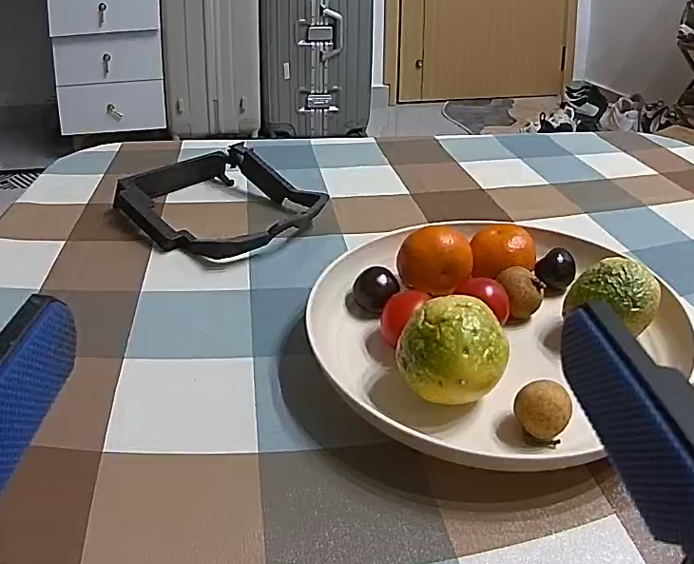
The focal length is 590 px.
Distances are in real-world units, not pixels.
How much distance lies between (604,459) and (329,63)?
183.8 cm

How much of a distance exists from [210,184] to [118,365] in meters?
0.269

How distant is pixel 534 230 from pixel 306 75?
1.656 meters

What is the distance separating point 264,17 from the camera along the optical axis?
1.788 metres

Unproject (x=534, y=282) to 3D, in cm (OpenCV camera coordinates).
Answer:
(11.4, 0.4, 34.5)

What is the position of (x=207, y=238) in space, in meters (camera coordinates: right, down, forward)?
(-0.109, -0.033, 0.453)

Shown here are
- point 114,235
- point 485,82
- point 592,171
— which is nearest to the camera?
point 114,235

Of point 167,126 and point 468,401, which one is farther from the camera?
point 167,126

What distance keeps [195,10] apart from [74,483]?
1.805 meters

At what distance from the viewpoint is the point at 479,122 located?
2417 mm

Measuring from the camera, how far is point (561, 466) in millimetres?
231

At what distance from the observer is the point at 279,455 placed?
10.58 inches

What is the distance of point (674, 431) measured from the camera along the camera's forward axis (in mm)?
74

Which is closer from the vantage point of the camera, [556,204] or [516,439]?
[516,439]

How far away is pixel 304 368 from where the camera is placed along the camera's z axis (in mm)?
326

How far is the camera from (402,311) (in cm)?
32.3

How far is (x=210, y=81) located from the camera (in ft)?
6.065

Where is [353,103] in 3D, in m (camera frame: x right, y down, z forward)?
(0.023, -0.622, 1.978)

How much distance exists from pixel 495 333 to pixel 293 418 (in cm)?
10.7

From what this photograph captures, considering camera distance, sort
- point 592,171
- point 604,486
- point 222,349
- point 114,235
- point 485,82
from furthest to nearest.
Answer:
point 485,82, point 592,171, point 114,235, point 222,349, point 604,486

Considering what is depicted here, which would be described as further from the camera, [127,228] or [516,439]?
[127,228]

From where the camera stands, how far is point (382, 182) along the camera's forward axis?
55.8 centimetres

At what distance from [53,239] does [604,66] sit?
2.822m
